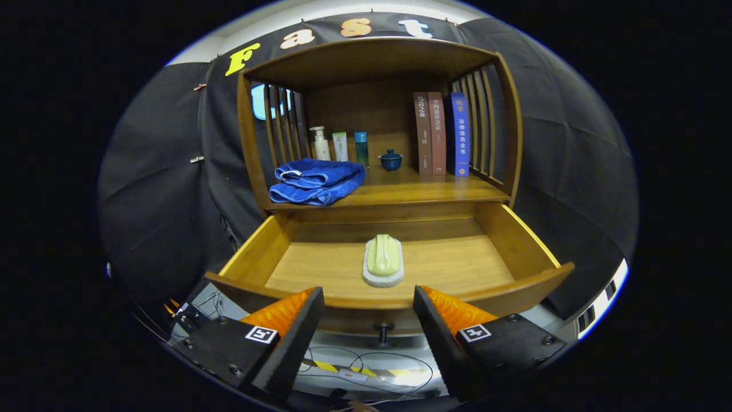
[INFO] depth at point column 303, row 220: 502mm
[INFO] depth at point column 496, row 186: 354mm
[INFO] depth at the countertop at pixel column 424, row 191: 371mm
